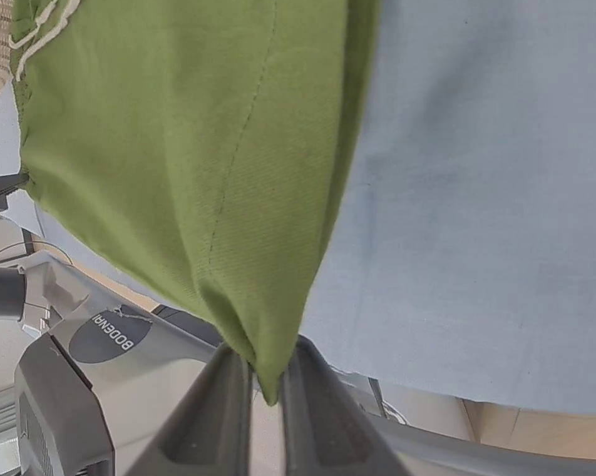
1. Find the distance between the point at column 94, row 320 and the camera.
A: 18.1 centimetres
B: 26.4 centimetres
B
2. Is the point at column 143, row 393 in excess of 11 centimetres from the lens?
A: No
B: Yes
B
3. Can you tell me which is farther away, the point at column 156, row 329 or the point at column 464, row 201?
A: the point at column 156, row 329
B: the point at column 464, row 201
A
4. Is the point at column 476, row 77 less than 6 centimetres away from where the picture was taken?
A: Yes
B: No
B
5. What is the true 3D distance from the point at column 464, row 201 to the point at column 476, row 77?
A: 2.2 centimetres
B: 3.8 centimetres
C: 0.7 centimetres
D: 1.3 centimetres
B
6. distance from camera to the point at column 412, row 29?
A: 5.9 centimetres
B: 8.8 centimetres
B
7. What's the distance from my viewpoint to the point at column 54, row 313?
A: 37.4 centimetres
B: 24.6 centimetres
A
